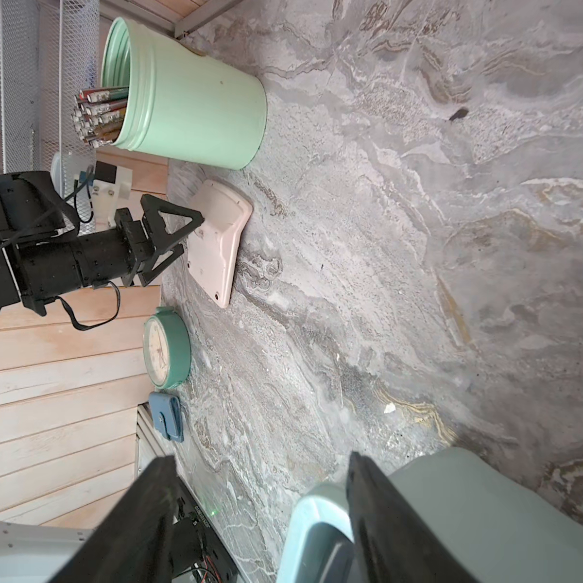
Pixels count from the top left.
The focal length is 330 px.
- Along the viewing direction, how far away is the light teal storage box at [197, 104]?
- 329 mm
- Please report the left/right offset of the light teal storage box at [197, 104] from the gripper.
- left: 71 mm
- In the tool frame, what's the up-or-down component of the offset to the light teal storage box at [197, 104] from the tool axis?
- up: 95 mm
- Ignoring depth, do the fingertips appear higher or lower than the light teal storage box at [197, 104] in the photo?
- lower
